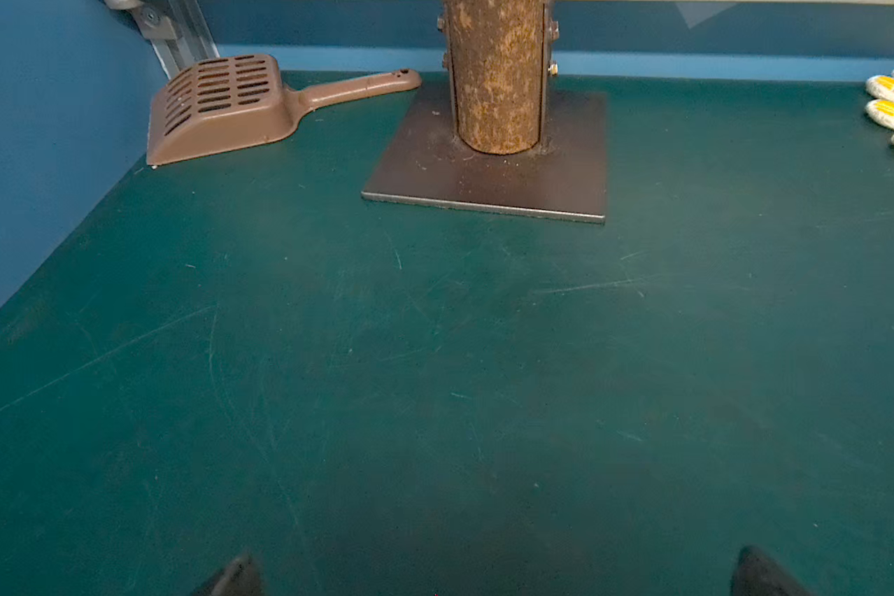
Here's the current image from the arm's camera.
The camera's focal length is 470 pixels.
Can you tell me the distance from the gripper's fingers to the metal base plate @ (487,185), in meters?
about 0.206 m
